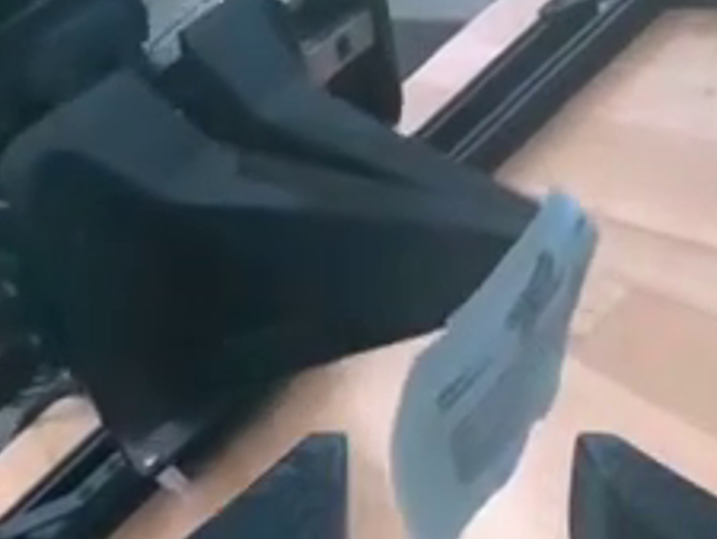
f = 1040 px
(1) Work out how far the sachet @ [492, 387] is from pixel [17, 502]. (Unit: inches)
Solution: 21.5 inches
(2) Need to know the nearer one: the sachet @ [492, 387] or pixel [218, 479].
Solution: the sachet @ [492, 387]
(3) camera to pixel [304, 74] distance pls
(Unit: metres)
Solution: 0.194 metres
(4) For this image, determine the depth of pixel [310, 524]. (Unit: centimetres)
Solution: 8.2 centimetres
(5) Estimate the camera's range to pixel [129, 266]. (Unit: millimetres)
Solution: 171 millimetres
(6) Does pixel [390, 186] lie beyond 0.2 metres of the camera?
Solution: nope
